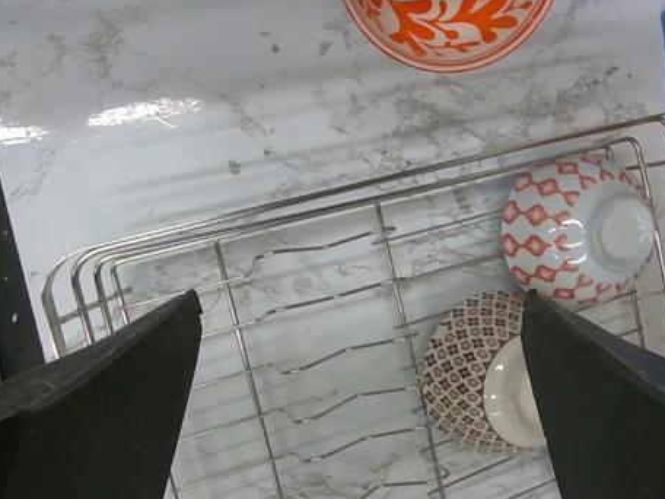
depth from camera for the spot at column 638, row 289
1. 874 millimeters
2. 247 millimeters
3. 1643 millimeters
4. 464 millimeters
4
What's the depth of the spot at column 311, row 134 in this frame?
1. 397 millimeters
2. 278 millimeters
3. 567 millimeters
1
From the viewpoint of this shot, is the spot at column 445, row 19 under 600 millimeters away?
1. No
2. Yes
2
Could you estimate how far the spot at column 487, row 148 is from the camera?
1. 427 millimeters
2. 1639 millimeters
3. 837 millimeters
1
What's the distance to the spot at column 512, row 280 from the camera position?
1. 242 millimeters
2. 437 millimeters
2
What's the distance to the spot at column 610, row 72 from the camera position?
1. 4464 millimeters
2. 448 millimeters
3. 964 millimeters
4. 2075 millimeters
2
